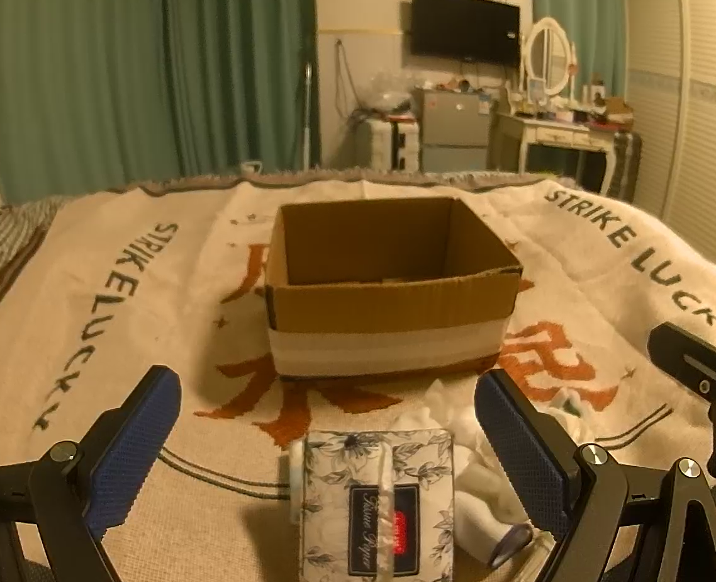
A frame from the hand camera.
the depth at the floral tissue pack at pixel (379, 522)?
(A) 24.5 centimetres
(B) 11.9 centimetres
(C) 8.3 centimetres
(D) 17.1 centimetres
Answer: (D) 17.1 centimetres
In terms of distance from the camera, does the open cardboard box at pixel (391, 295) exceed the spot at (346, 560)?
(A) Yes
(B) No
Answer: (A) Yes
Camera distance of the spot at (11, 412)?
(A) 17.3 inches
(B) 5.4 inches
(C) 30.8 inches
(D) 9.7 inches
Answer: (D) 9.7 inches
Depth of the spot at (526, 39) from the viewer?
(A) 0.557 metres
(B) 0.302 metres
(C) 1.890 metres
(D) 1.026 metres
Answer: (C) 1.890 metres
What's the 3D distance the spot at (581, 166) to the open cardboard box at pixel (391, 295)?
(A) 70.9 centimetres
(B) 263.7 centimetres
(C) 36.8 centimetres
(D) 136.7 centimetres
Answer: (B) 263.7 centimetres
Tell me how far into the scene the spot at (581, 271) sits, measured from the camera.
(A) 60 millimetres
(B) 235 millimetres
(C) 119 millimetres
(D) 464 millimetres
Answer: (D) 464 millimetres
